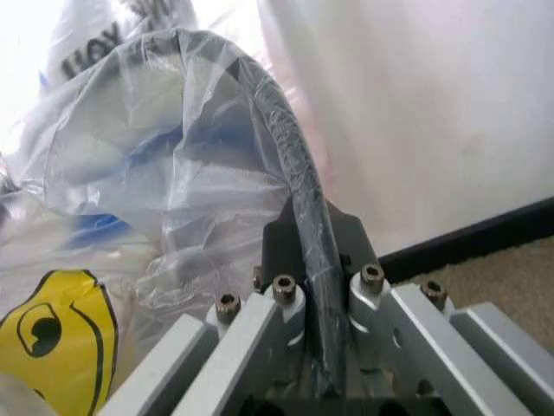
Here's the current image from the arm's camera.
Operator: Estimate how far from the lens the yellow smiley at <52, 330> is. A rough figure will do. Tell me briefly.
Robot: Measured from the camera, the yellow smiley at <52, 330> is 14 centimeters away.
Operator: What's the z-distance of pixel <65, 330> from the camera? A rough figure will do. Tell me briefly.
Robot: The distance from the camera to pixel <65, 330> is 14 centimeters.
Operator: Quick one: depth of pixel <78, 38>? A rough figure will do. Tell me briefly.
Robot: Pixel <78, 38> sits 35 centimeters from the camera.
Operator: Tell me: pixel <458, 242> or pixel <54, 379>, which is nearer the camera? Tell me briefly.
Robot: Measured from the camera, the closer of pixel <458, 242> and pixel <54, 379> is pixel <54, 379>.
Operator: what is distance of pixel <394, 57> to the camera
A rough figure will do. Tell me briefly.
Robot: The z-distance from the camera to pixel <394, 57> is 35 centimeters.
